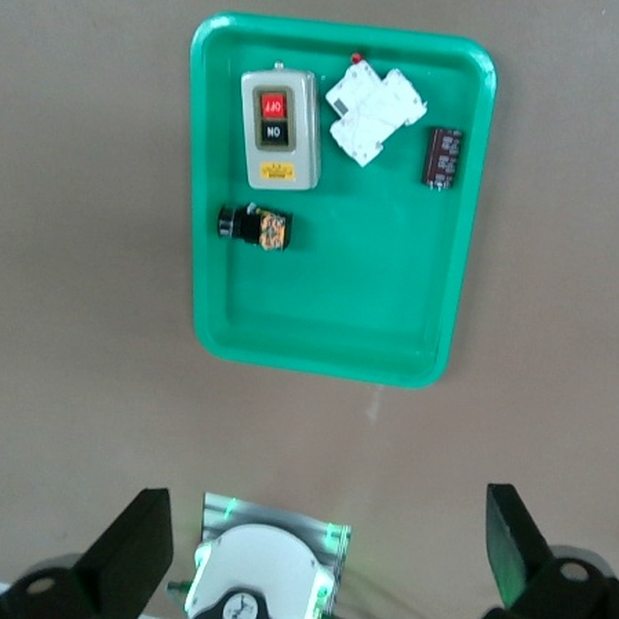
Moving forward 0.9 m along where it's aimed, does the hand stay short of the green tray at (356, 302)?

No

